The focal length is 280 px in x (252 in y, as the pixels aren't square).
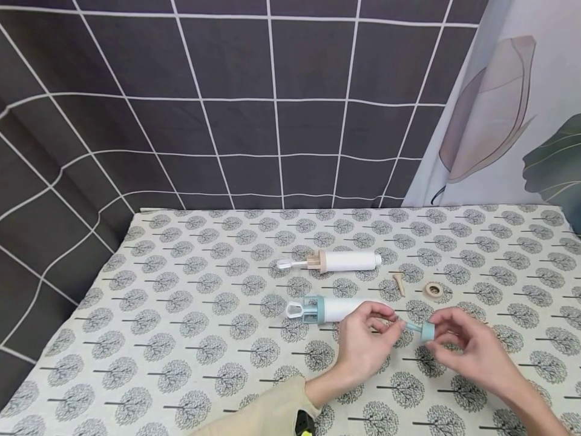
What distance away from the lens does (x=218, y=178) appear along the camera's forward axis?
651 millimetres

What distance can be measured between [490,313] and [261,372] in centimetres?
40.9

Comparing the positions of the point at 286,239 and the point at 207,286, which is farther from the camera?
the point at 286,239

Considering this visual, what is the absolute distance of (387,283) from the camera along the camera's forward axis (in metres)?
0.540

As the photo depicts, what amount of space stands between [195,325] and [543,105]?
29.59 inches

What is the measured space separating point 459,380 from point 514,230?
0.399 meters

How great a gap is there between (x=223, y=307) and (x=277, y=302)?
10.0cm

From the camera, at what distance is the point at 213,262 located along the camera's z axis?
609mm

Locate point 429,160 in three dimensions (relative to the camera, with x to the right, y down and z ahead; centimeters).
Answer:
(29.7, -13.8, 58.6)

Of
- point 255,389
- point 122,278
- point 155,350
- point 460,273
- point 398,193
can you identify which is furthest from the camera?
point 398,193

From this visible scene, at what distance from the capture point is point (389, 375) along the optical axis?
427 mm

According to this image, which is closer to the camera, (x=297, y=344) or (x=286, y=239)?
(x=297, y=344)

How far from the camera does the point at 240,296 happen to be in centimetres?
54.9

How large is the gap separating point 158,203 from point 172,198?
4.0 cm

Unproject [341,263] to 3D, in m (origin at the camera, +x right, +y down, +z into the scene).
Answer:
(0.106, 0.104, 0.577)

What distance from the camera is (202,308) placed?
0.537 meters

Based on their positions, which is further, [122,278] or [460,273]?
[122,278]

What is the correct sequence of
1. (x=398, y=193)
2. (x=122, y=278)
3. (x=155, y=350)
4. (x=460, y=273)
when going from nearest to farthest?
(x=155, y=350)
(x=460, y=273)
(x=122, y=278)
(x=398, y=193)

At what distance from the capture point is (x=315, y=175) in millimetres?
632

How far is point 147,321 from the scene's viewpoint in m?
0.525

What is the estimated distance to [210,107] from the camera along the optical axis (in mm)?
509

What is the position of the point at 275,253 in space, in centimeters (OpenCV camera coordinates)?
(-3.2, 8.4, 61.6)

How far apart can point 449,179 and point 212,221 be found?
0.560 meters
